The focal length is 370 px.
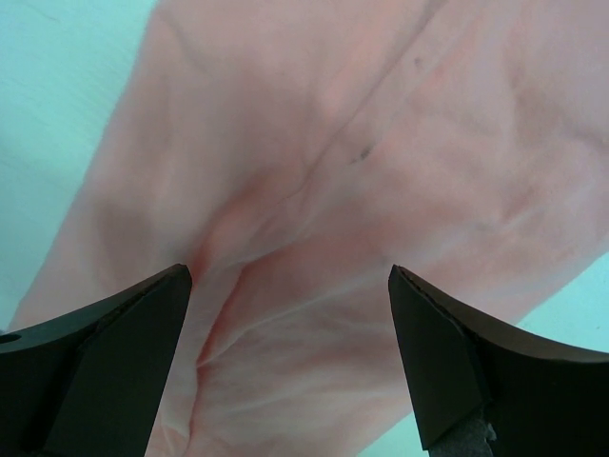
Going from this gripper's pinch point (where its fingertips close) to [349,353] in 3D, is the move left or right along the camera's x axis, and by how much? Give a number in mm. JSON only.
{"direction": "right", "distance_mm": 30}

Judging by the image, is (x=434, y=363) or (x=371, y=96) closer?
(x=434, y=363)

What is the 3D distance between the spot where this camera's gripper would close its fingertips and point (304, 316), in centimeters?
4.2

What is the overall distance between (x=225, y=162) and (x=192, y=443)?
0.168m

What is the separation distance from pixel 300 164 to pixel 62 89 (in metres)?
0.101

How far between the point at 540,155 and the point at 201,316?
0.554 feet

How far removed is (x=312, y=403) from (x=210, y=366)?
60 mm

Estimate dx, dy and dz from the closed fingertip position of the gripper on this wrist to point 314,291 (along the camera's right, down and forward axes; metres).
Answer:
(0.011, 0.011, 0.028)

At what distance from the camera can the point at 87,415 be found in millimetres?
80

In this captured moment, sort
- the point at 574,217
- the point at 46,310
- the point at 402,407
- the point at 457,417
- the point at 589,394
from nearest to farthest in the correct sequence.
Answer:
the point at 589,394 → the point at 457,417 → the point at 574,217 → the point at 46,310 → the point at 402,407

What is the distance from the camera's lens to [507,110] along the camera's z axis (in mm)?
149

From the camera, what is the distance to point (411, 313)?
12.2cm

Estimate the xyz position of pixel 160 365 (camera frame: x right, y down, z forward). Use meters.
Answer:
(-0.047, 0.042, 0.120)

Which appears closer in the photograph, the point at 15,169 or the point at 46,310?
the point at 15,169

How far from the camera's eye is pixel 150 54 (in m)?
0.142

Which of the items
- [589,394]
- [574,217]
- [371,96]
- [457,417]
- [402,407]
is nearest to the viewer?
[589,394]

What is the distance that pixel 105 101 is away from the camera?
0.495 feet

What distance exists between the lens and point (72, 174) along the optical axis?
0.162 metres

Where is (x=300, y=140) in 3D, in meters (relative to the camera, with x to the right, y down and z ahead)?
(-0.002, -0.038, 0.151)

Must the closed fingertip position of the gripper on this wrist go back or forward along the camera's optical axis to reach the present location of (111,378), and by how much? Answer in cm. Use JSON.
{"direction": "back", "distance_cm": 5.9}

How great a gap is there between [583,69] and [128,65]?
7.00 inches

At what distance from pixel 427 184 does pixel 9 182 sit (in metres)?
0.185

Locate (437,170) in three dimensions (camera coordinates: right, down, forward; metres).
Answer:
(0.056, -0.027, 0.158)

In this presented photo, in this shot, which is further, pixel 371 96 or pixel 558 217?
pixel 558 217

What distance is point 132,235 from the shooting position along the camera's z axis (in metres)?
0.169

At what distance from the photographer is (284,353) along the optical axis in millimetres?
193

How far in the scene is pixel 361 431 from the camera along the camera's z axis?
0.215 metres
